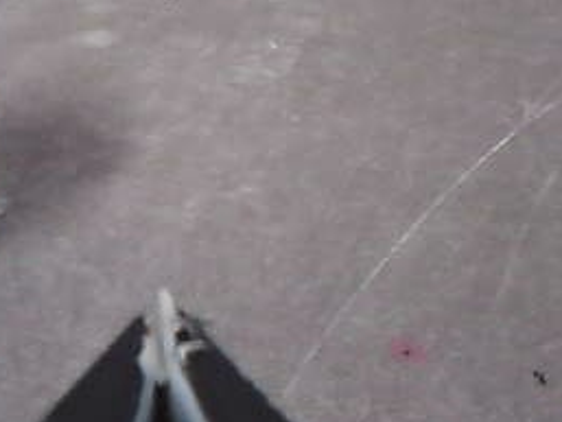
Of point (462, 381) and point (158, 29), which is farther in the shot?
point (158, 29)

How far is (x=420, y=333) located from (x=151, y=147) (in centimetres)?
13.8

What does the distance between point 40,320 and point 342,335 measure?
0.095m

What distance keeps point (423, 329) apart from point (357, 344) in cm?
2.2

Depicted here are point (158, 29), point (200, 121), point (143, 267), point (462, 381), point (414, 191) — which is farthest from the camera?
point (158, 29)

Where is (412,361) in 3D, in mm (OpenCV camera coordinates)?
(38, 44, 302)

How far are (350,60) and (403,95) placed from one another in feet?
0.125

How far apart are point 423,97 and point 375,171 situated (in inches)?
2.39

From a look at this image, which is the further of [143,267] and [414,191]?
[414,191]

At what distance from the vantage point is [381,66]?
1.469 feet

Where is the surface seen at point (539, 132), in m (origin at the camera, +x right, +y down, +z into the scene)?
(0.101, -0.032, 0.404)

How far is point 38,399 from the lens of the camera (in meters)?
0.285

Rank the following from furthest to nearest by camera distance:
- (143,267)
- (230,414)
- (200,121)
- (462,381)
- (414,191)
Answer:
(200,121), (414,191), (143,267), (462,381), (230,414)

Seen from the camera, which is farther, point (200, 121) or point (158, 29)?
point (158, 29)

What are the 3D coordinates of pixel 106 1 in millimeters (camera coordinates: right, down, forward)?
(-91, -110, 503)

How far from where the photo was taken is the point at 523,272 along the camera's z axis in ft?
1.104

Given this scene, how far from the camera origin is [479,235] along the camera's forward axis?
1.152ft

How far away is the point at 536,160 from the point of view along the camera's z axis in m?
0.388

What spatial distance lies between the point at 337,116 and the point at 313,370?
0.472ft

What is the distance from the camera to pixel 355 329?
31.2 cm

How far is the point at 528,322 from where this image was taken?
1.041ft

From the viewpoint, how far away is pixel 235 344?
0.306 metres

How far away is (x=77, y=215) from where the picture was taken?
1.165 feet
